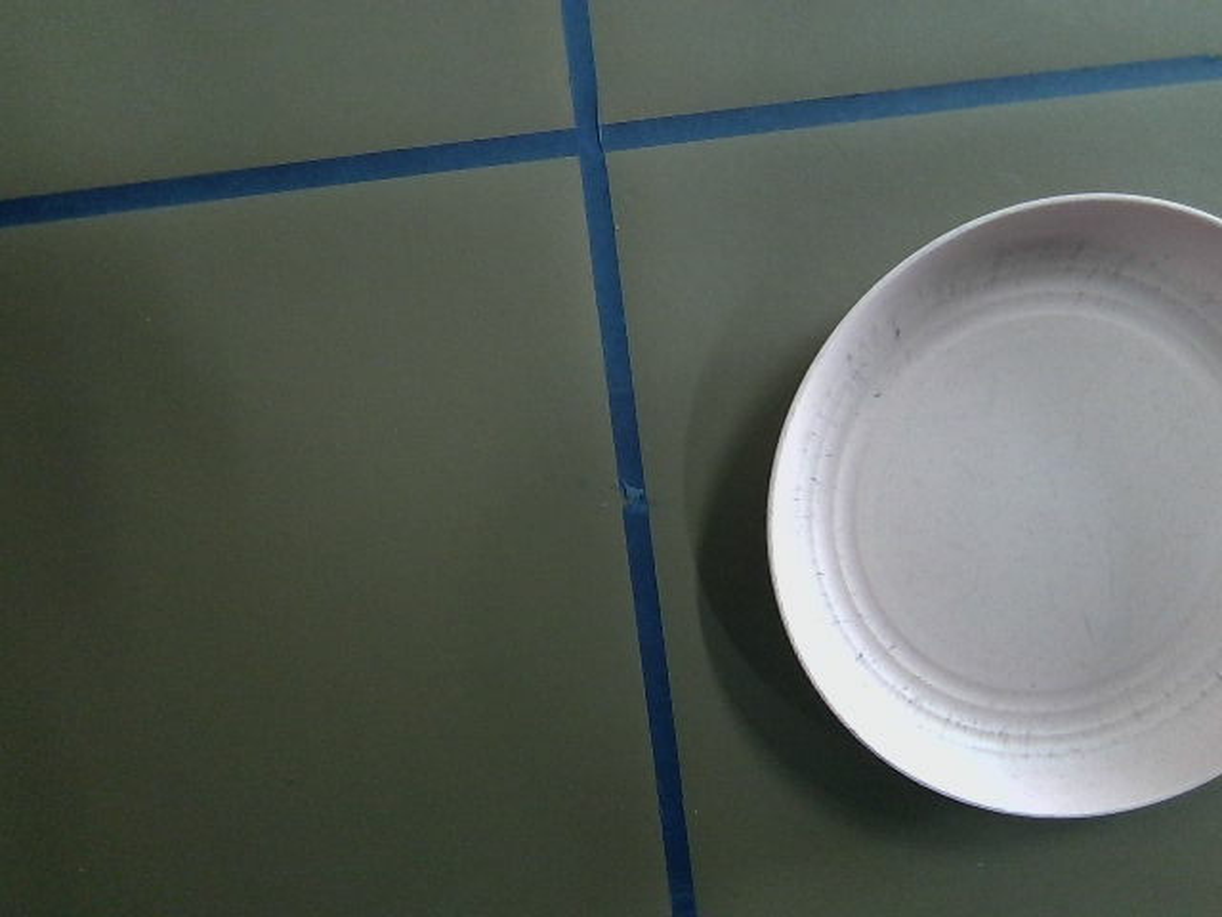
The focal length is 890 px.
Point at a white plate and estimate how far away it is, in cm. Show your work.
Location: (995, 501)
Endpoints: (994, 214), (994, 809)
Apparent size = 809 - 214 = 595 px
Physical size ≈ 22.1 cm
Depth = focal length × physical size / apparent size = 890 × 22.1 / 595 = 33.1 cm
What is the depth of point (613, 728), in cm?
35.8
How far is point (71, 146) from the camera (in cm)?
33.1
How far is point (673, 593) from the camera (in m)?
0.35
